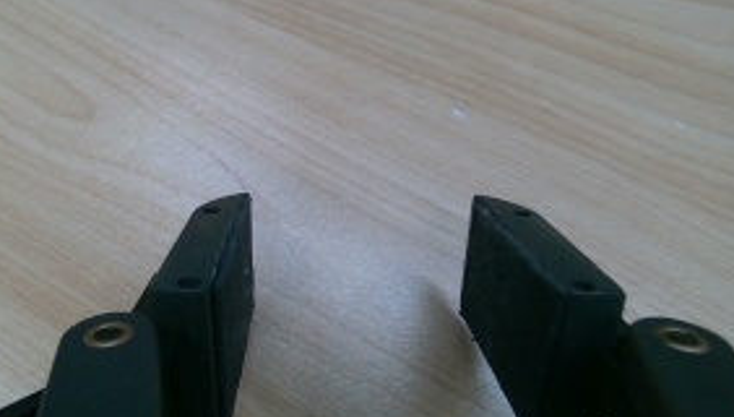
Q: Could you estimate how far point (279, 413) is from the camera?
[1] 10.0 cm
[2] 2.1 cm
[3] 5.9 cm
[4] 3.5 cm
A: 1
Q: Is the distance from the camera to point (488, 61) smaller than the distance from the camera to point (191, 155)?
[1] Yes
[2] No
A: 2
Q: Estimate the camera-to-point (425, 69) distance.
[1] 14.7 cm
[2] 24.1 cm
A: 1
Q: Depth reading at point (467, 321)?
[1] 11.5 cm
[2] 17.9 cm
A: 1
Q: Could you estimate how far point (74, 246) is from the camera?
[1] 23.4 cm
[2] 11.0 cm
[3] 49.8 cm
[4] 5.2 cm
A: 2
